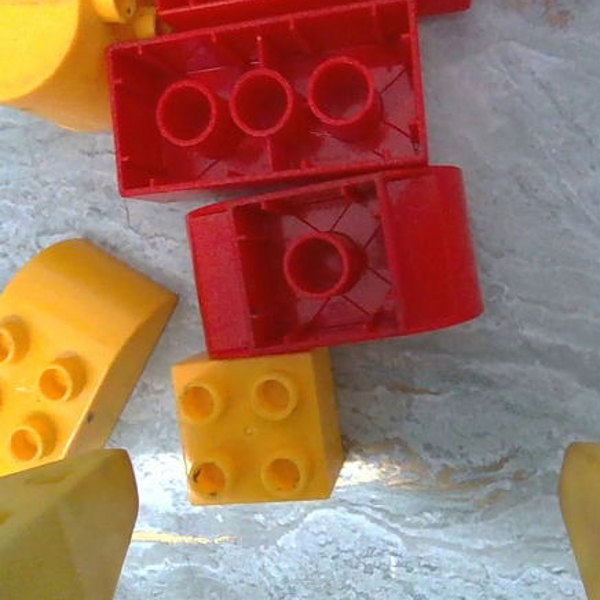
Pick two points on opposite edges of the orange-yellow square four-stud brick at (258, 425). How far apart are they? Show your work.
Actual size ~ 3.1 cm
Endpoints: (253, 358), (264, 500)
Apparent size = sqrt((264 - 253)**2 + (500 - 358)**2) = 142 px
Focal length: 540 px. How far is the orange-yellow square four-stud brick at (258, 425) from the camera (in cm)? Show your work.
Distance from the camera = focal length * actual size / apparent size = 540 * 3.1 / 142 = 11.8 cm
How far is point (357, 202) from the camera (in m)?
0.116
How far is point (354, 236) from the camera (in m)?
0.120
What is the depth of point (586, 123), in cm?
11.7
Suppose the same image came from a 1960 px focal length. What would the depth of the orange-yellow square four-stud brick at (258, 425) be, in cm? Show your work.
Distance from the camera = focal length * actual size / apparent size = 1960 * 3.1 / 142 = 42.8 cm
